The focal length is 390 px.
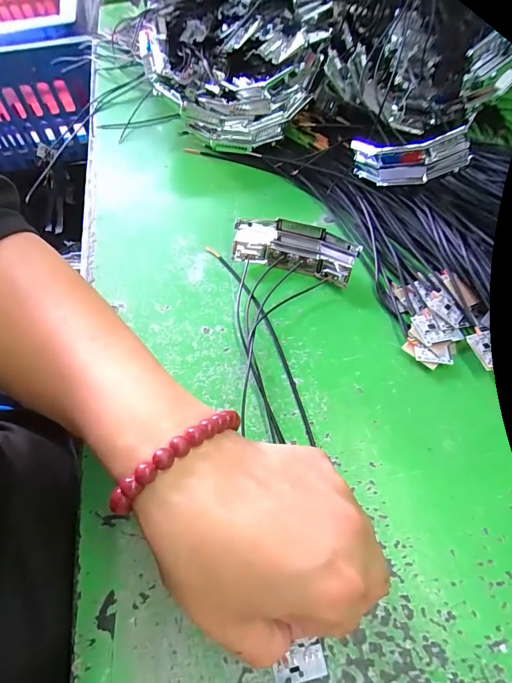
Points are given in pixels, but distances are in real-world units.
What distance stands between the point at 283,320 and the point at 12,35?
0.806 metres

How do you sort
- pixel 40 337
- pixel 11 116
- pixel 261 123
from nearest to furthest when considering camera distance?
pixel 40 337, pixel 261 123, pixel 11 116

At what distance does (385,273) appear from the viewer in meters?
0.311

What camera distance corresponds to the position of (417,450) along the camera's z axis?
0.780 ft

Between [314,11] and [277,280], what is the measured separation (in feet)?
0.905

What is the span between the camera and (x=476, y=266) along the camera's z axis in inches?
11.48

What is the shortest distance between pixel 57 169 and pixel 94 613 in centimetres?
83.4

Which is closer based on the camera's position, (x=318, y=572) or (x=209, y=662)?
(x=318, y=572)

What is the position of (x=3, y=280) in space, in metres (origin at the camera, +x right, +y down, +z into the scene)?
(-0.130, -0.031, 0.200)

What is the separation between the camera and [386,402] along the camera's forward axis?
256 mm

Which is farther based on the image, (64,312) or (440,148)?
(440,148)

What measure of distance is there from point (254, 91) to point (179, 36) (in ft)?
0.486

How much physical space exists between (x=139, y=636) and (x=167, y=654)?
0.016m

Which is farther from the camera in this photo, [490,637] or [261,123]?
[261,123]

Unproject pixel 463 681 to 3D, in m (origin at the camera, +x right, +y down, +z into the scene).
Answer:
(0.096, 0.158, 0.180)

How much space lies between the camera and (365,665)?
185 mm

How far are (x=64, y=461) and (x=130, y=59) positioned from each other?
48.6 centimetres

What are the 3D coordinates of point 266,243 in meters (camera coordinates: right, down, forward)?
(0.008, -0.080, 0.318)

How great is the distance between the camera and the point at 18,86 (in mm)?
701

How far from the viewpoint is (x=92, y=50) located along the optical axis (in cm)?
57.1

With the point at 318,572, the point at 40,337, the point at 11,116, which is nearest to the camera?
the point at 318,572

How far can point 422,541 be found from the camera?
0.212 meters

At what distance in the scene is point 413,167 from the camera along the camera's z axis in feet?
1.055
